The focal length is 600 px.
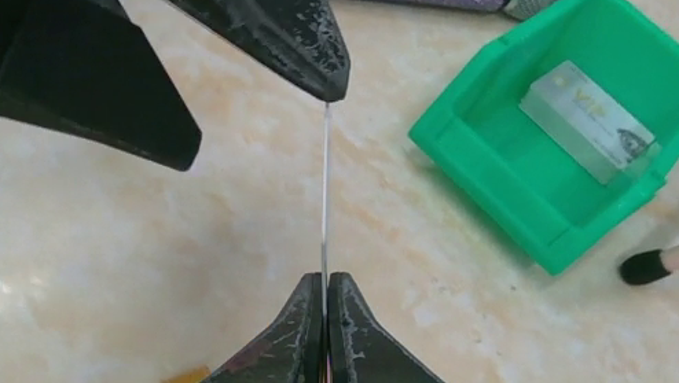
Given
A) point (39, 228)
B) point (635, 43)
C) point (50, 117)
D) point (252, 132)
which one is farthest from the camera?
point (635, 43)

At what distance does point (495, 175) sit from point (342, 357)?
0.878ft

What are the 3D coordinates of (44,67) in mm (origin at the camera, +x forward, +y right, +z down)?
(152, -75, -31)

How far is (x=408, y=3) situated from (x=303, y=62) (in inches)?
14.20

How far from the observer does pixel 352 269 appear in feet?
1.082

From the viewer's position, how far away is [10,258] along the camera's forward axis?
0.284 meters

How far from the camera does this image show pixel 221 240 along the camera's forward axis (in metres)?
0.319

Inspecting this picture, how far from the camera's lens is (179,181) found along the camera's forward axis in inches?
13.01

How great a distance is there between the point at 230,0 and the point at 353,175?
10.18 inches

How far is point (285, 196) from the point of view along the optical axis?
1.126 ft

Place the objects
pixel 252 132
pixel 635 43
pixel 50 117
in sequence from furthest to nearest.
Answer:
pixel 635 43 > pixel 252 132 > pixel 50 117

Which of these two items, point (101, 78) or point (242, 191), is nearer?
point (101, 78)

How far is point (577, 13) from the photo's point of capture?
1.338ft

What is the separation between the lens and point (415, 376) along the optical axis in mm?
83

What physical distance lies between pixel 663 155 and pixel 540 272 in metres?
0.096

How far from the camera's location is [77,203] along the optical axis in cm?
30.8

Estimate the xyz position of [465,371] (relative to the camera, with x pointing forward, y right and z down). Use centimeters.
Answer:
(31.5, 6.7, 9.6)

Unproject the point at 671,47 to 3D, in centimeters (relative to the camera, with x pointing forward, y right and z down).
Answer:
(39.0, 21.9, -9.5)

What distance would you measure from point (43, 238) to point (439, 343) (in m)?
0.211

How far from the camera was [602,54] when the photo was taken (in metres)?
0.424

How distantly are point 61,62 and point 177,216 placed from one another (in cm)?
17.1
